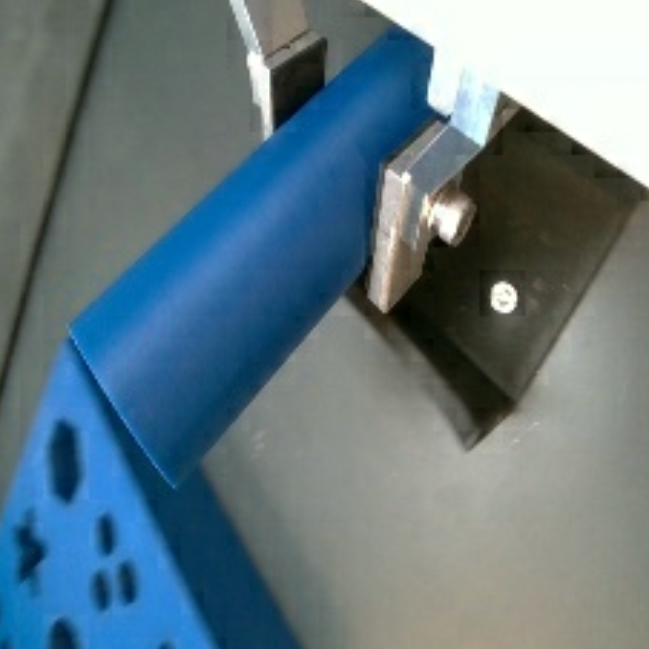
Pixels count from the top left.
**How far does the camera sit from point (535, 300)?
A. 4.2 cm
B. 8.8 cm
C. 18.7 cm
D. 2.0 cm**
C

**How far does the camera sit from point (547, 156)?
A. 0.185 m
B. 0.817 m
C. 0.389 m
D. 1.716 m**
A

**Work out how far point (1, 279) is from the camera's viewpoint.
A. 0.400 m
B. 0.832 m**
A

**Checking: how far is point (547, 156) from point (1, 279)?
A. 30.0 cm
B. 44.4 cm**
B

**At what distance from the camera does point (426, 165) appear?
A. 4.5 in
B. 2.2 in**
A

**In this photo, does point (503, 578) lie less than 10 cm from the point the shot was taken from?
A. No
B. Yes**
A

